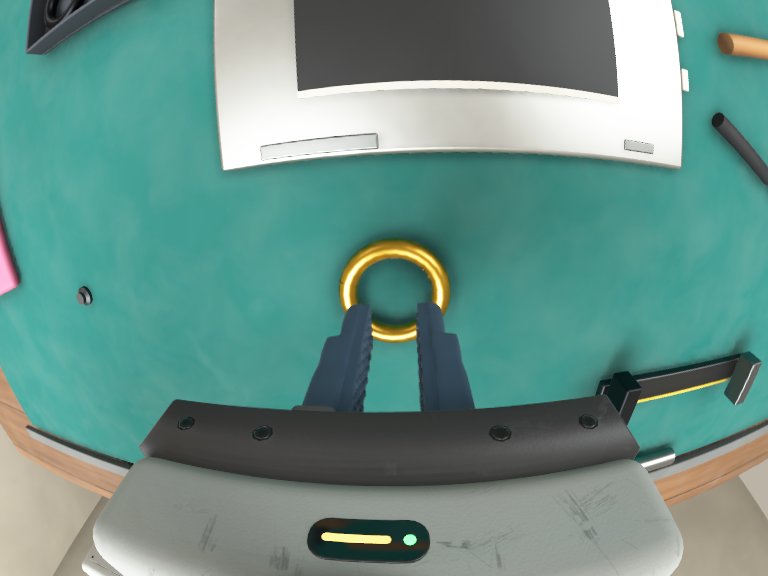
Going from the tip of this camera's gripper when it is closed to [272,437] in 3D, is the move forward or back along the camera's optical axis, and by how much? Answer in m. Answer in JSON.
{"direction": "back", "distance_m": 0.095}

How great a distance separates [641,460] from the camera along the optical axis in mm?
239

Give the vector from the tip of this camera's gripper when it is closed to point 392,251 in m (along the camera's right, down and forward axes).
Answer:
(-0.001, -0.034, 0.013)

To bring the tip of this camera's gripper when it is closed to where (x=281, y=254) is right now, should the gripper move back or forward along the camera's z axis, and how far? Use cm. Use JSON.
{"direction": "forward", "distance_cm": 2.8}

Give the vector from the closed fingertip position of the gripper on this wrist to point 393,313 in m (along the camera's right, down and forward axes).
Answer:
(0.001, -0.001, 0.038)

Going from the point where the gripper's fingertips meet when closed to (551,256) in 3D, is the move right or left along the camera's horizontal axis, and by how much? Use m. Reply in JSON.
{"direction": "right", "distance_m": 0.090}

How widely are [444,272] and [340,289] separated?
56mm

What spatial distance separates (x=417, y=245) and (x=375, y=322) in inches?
1.98

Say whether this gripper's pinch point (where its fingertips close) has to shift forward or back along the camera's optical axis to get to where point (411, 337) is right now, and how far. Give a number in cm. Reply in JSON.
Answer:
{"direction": "forward", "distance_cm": 3.2}

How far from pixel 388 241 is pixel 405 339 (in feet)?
0.186

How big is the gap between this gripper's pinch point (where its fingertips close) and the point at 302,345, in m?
0.078

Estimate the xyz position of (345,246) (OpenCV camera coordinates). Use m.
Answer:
(-0.021, -0.022, 0.188)

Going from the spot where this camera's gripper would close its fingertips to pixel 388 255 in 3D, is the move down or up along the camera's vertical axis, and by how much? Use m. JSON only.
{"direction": "up", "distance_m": 0.032}

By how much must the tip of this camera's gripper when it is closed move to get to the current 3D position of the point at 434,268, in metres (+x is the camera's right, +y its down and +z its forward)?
(0.021, -0.026, 0.016)

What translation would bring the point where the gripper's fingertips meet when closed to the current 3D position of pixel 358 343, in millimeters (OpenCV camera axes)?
(-14, 4, -35)

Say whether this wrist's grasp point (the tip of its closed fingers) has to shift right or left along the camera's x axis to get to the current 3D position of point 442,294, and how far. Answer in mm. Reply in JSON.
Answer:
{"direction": "right", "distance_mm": 26}

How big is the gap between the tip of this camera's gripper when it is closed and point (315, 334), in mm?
67

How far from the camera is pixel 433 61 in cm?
14.2

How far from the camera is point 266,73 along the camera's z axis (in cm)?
14.7

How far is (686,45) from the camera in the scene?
0.402ft
